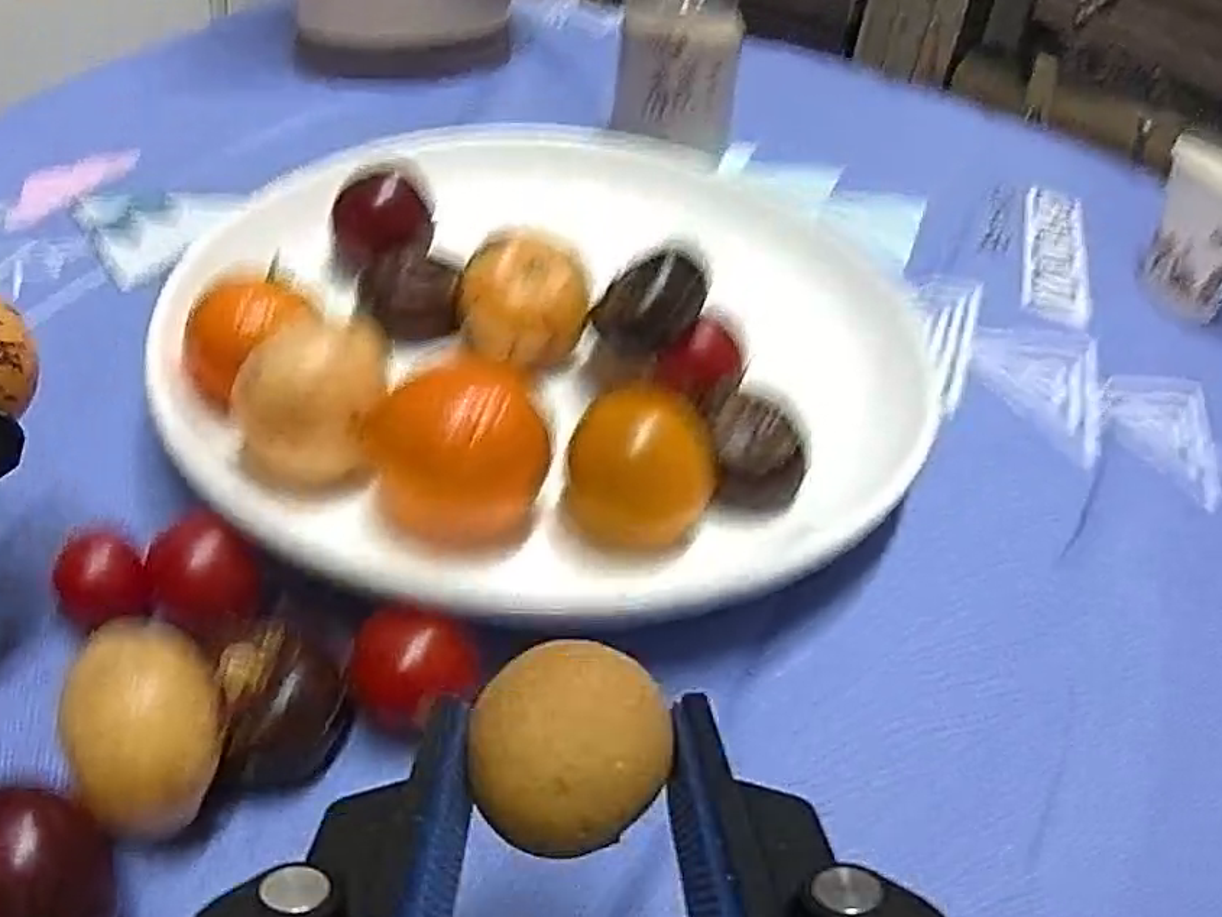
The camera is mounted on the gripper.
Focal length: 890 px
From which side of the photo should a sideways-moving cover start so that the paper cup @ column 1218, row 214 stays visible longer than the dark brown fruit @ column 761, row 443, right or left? Left
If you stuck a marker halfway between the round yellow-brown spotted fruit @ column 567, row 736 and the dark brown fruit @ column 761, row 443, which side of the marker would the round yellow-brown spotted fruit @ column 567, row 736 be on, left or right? Left
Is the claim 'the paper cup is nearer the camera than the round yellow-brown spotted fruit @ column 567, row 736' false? Yes
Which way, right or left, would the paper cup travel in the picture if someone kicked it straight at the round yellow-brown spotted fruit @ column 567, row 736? Left
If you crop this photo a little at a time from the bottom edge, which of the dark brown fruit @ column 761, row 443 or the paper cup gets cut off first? The dark brown fruit
